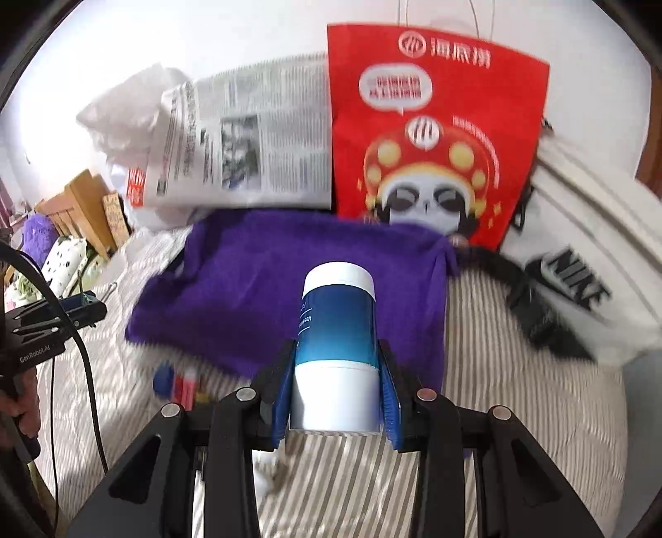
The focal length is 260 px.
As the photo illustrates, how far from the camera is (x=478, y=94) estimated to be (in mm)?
168

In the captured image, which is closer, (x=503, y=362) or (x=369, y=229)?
(x=503, y=362)

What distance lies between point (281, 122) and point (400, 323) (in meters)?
0.261

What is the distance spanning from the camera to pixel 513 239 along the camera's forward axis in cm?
26.1

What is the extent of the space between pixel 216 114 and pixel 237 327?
0.895 ft

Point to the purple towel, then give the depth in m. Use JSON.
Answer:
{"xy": [289, 285], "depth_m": 0.285}

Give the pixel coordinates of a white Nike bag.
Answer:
(579, 256)

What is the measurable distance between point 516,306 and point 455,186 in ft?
0.504

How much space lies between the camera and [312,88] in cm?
21.7

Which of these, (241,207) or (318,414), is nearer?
(318,414)

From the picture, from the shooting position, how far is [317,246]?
0.322 metres

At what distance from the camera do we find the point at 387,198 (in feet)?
0.933

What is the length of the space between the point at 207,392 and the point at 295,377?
0.175m

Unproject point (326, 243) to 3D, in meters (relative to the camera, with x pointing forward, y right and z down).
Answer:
(0.321, -0.013, -0.048)

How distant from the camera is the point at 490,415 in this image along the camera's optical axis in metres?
0.060

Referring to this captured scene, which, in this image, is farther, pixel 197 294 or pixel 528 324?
pixel 197 294

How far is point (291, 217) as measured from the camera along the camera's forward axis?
1.060 feet

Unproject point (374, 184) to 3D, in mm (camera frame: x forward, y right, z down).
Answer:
(278, 44, -113)

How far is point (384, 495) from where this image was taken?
144mm
